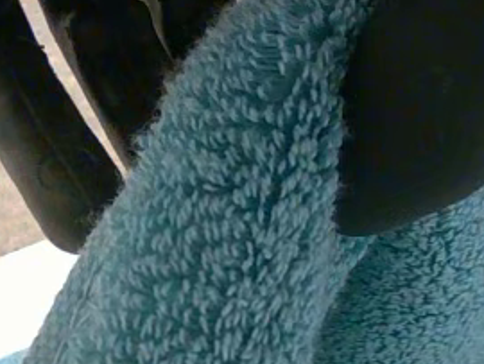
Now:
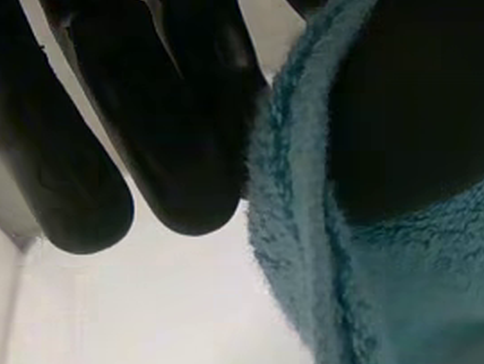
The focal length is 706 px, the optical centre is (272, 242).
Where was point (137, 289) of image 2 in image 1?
out of view
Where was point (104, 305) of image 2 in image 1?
out of view
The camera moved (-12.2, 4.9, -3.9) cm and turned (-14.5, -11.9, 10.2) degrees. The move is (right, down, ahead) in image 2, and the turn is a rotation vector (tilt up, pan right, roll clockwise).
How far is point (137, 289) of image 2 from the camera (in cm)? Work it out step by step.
In image 1: out of view, so can't triangulate
Depth by eye ≈ 51.1 cm
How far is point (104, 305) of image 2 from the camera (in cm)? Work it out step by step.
In image 1: out of view, so can't triangulate
Depth by eye ≈ 51.9 cm
